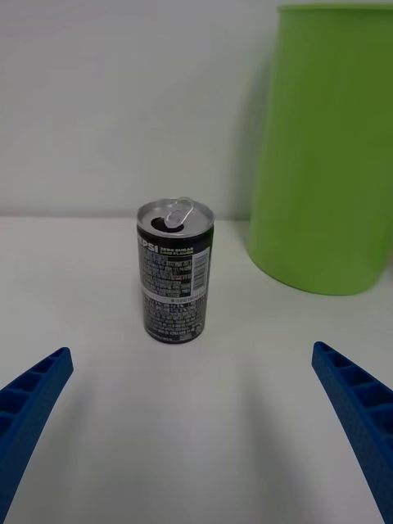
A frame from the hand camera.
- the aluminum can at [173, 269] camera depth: 21 cm.
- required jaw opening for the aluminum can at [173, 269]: 5 cm.
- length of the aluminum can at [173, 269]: 11 cm.
